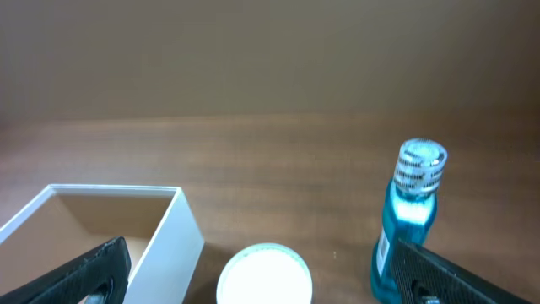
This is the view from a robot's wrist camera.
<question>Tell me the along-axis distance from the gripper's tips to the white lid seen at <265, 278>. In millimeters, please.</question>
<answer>94mm in the pointing direction.</answer>
